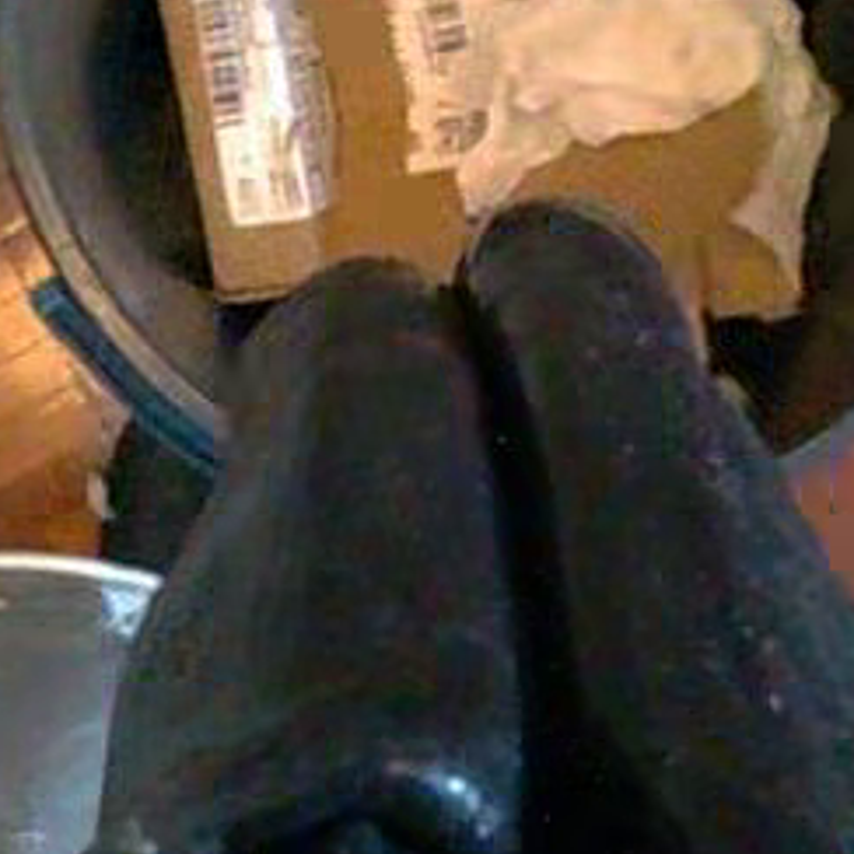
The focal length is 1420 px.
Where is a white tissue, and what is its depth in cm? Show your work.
Pixel: (635, 33)
Endpoints: (503, 1), (806, 57)
Span in the image = √((806 - 503)² + (57 - 1)²) = 308 px
Actual span ≈ 9.9 cm
Depth = focal length × actual span / span in the image = 1420 × 9.9 / 308 = 45.6 cm
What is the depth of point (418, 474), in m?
0.06
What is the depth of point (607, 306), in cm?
7.6
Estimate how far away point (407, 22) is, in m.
0.46
